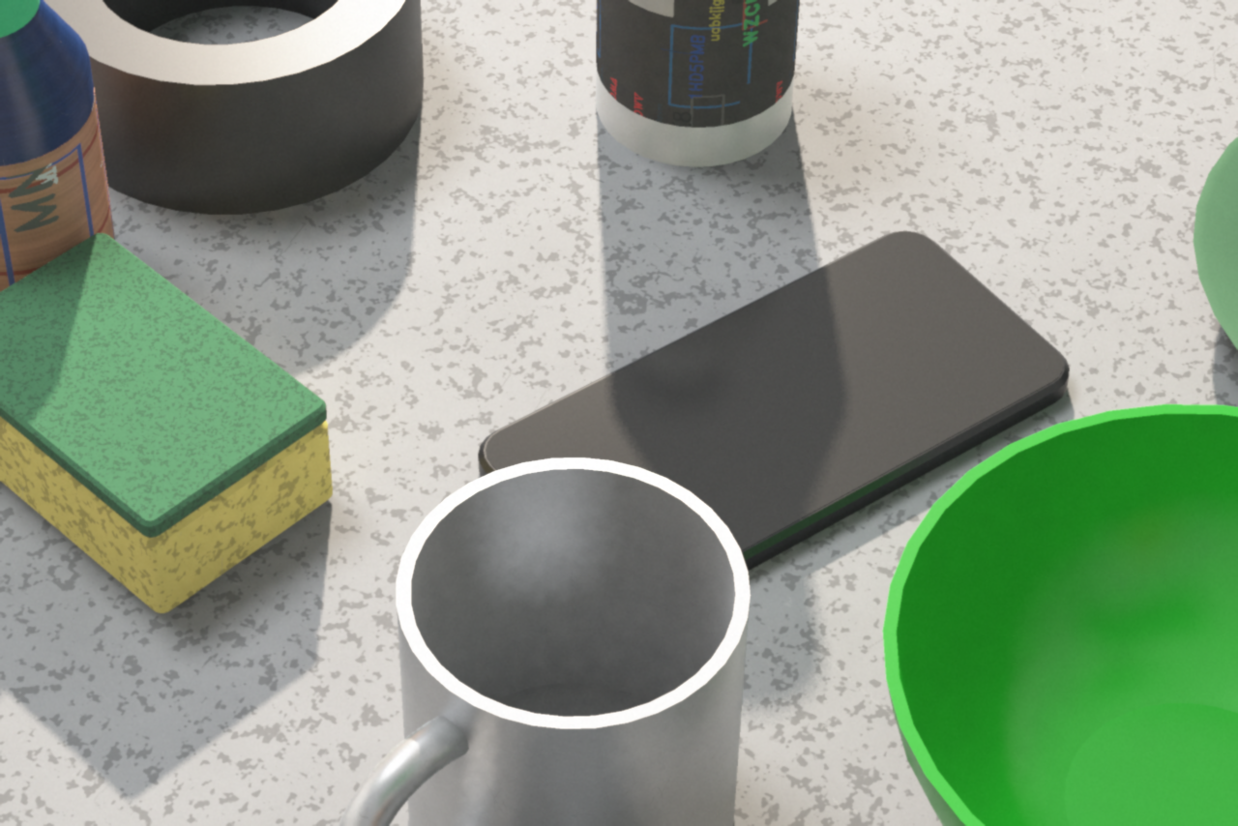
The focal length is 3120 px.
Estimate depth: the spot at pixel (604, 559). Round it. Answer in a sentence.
The picture puts the spot at pixel (604, 559) at a depth of 73 cm.
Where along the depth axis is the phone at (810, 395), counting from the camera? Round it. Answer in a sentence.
Looking through the camera, the phone at (810, 395) is about 82 cm away.
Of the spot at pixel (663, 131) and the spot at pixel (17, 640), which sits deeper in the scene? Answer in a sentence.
As for the spot at pixel (663, 131) and the spot at pixel (17, 640), the farther away is the spot at pixel (663, 131).
